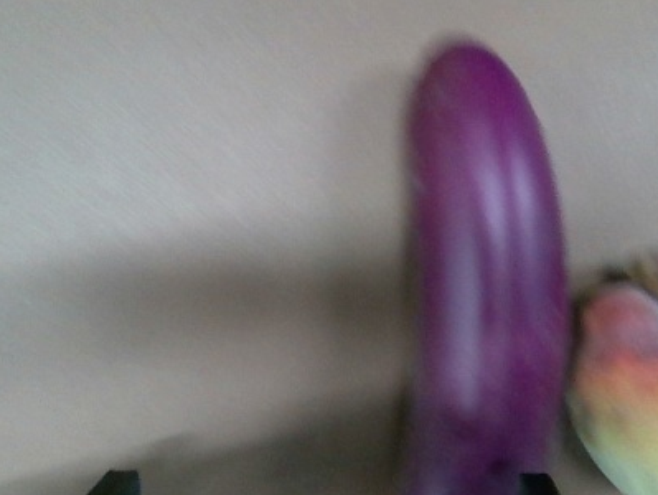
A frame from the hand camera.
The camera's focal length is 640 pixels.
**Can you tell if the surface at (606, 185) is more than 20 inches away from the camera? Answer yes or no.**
No.

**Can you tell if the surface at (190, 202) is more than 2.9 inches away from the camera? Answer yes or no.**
Yes.

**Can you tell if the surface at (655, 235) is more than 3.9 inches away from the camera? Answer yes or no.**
Yes.

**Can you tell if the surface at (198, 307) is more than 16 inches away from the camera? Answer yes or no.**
No.

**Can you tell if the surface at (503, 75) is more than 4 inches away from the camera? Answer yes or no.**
Yes.

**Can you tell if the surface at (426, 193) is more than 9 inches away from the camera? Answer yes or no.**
No.

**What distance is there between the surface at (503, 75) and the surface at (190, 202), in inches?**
3.5

